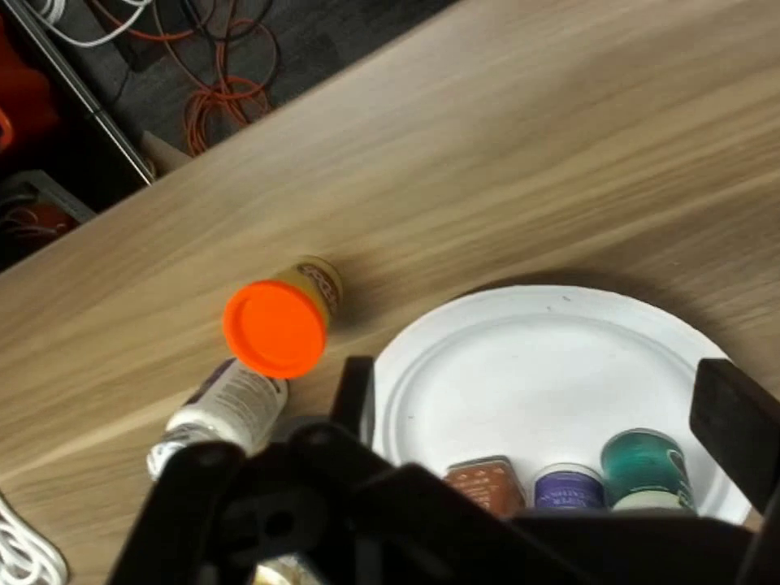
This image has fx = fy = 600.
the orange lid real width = 5.1 centimeters
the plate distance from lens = 32.7 centimeters
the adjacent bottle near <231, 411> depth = 31.5 centimeters
